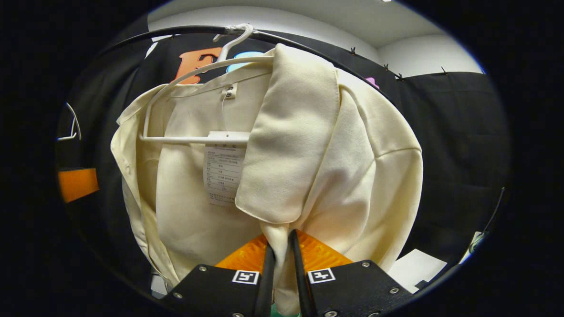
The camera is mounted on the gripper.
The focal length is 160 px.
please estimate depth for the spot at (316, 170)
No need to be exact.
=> 4 in
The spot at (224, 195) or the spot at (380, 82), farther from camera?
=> the spot at (380, 82)
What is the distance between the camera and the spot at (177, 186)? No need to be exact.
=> 6 in
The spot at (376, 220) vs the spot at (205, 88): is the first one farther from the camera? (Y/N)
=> N
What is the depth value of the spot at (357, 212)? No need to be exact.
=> 4 in
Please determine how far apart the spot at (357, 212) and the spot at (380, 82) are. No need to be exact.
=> 52 in
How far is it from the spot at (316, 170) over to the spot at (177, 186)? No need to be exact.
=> 6 in
